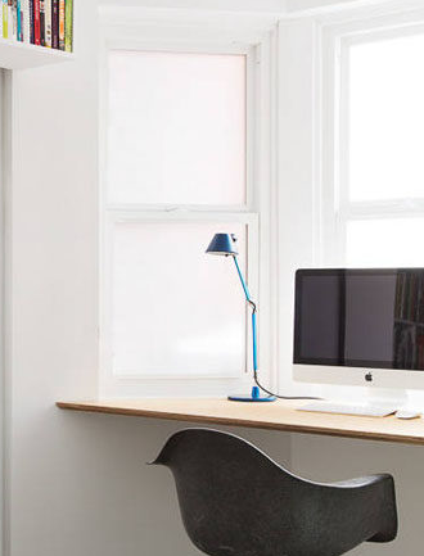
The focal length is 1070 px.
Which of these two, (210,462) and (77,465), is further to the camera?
(77,465)

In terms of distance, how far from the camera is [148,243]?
13.9 ft

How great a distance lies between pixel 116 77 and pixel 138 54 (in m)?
0.13

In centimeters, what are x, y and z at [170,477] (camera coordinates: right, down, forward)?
(-16, 77, 412)

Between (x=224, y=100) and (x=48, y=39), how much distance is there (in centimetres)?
91

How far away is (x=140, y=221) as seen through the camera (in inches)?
166

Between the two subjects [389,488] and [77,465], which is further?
[77,465]

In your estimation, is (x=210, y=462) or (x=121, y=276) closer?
(x=210, y=462)

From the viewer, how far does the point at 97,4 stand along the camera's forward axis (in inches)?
162

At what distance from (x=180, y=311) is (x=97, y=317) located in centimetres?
38

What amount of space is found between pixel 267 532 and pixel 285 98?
6.31ft

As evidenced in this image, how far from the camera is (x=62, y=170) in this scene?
3.99m

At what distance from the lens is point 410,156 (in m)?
4.07

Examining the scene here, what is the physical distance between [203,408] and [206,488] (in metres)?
0.68

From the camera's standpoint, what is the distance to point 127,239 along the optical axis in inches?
166

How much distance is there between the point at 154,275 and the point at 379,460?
1.12m

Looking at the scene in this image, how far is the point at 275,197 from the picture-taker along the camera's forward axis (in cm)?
427

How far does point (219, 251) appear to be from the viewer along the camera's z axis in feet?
12.9

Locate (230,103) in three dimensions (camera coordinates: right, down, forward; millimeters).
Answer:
(71, -694, 4348)

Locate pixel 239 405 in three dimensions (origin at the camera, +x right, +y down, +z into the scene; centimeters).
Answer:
(10, 46, 388)

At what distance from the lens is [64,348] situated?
3966mm
